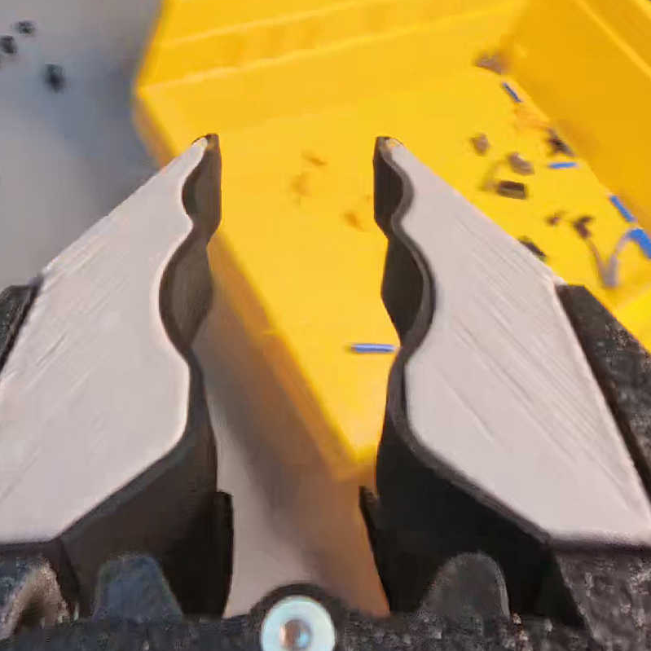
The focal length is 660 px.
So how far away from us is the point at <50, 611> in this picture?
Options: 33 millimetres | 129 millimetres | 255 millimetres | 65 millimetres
65 millimetres
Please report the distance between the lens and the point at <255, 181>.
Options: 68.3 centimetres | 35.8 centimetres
35.8 centimetres
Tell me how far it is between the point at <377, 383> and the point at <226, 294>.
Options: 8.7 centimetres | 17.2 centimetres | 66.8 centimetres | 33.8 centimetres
8.7 centimetres
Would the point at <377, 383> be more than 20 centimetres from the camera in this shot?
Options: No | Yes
Yes
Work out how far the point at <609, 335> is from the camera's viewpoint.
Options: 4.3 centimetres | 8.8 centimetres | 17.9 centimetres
8.8 centimetres
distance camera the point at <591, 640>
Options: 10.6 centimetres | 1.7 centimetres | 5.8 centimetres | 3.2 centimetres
5.8 centimetres
